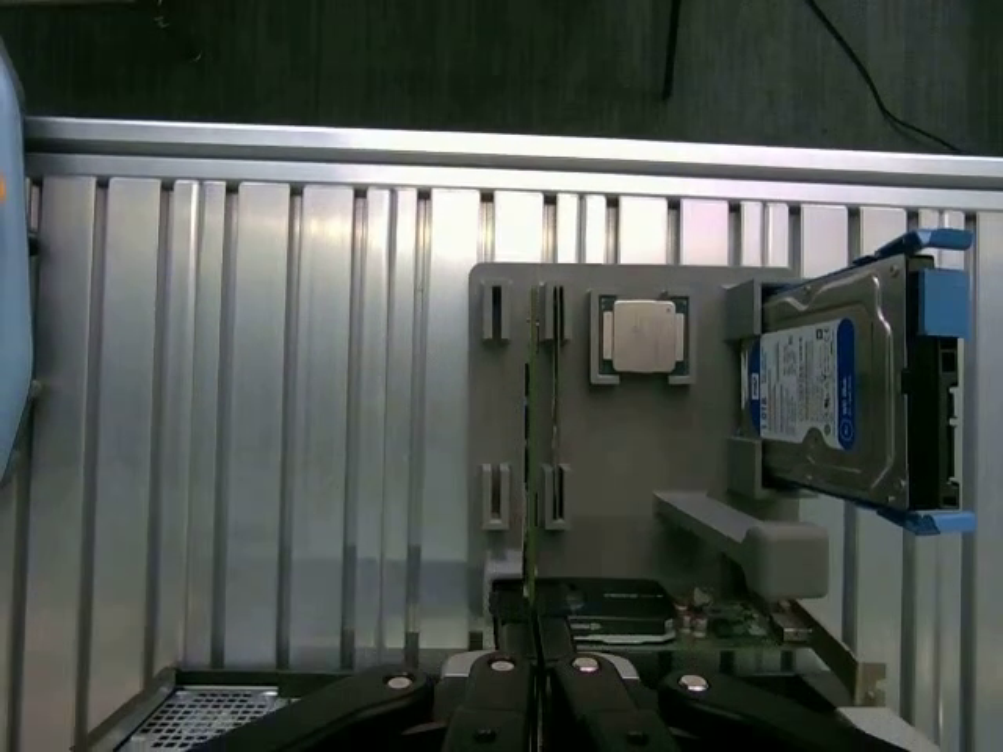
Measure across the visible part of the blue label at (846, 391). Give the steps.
True span ≈ 5.7 cm
Endpoints: (846, 320), (846, 448)
Span in pixels = 448 − 320 = 128 px
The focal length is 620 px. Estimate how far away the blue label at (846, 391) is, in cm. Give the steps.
Depth = focal length × true span / span in pixels = 620 × 5.7 / 128 = 27.6 cm
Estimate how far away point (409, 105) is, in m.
1.24
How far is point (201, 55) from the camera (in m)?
1.23
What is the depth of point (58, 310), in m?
0.38
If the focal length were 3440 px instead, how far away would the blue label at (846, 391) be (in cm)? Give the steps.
Depth = focal length × true span / span in pixels = 3440 × 5.7 / 128 = 153.2 cm
